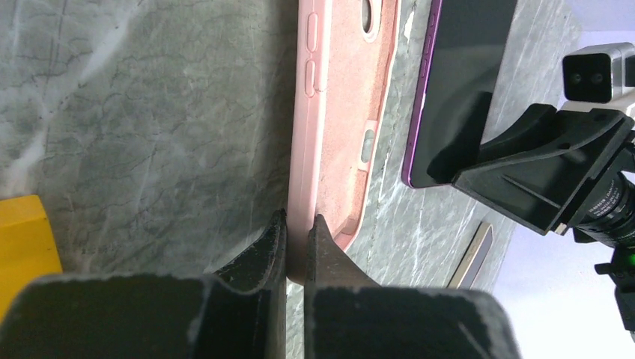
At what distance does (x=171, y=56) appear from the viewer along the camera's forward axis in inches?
3.94

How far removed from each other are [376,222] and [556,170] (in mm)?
139

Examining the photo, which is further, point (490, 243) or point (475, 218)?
point (490, 243)

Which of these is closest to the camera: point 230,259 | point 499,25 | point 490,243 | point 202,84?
point 202,84

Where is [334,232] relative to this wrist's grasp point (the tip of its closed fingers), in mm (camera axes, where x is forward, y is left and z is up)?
(34, -16, -11)

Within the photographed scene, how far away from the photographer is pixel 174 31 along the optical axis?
9.8cm

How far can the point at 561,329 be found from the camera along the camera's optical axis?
71.3cm

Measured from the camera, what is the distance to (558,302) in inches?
27.87

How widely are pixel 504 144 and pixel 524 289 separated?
0.648 meters

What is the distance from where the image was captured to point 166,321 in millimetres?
32

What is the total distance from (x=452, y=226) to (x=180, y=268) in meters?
0.319

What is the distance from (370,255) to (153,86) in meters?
0.187

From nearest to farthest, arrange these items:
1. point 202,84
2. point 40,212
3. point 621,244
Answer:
1. point 40,212
2. point 202,84
3. point 621,244

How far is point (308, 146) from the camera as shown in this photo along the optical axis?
11.7 centimetres

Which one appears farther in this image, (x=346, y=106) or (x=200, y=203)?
(x=346, y=106)

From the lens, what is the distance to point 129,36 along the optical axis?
90 mm

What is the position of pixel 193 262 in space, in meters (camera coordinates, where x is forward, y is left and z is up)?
(0.130, 0.050, -0.032)

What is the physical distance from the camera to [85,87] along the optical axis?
0.286 feet

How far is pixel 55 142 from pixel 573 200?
0.304 meters

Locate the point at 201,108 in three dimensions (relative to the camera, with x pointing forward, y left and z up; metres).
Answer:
(0.112, 0.040, 0.025)

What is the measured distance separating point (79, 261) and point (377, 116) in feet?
0.502

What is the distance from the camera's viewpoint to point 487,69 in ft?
0.829

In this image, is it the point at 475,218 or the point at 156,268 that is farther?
the point at 475,218

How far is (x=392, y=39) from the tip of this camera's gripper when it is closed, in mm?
108

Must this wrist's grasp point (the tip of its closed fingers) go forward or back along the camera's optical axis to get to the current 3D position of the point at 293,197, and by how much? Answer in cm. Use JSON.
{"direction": "back", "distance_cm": 2.7}

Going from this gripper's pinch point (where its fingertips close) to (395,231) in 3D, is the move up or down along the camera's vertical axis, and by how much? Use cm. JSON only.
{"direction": "down", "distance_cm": 2.3}

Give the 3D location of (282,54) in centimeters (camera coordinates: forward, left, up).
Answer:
(12.9, 1.4, 5.1)
